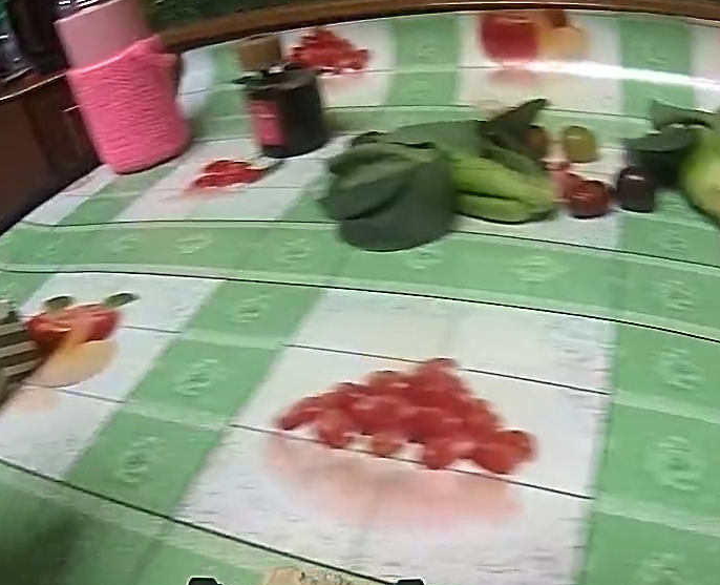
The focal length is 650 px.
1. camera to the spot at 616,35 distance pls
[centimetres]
47.0cm, roughly.
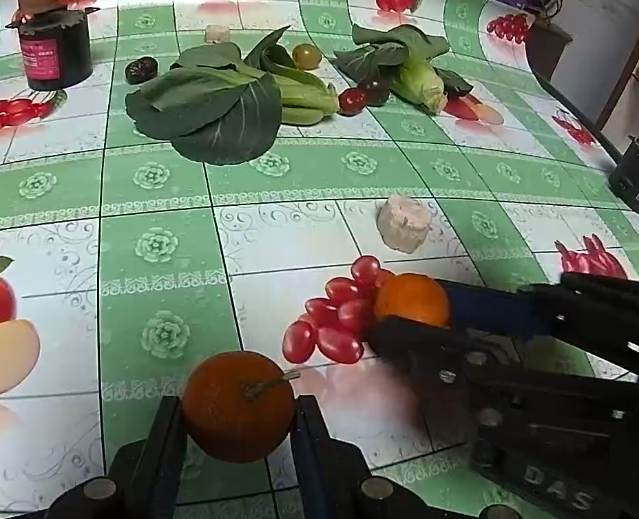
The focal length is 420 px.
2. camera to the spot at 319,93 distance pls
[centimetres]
27.4cm, roughly.
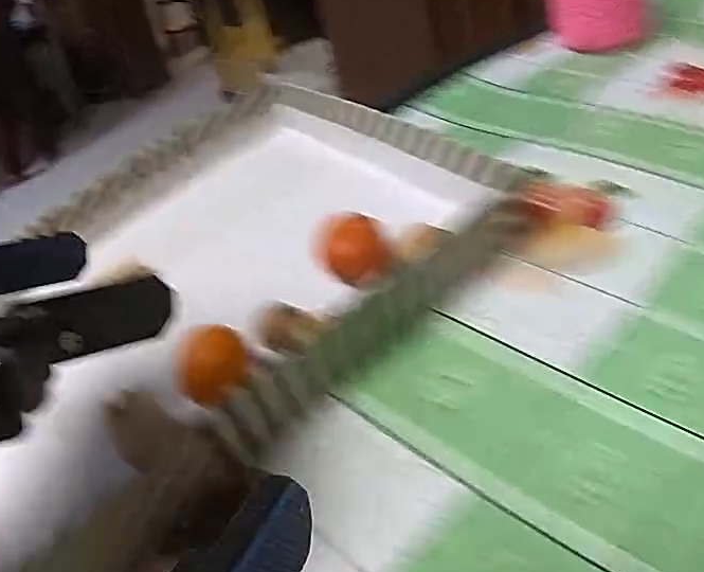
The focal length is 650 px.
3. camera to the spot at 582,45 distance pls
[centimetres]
47.3cm, roughly.
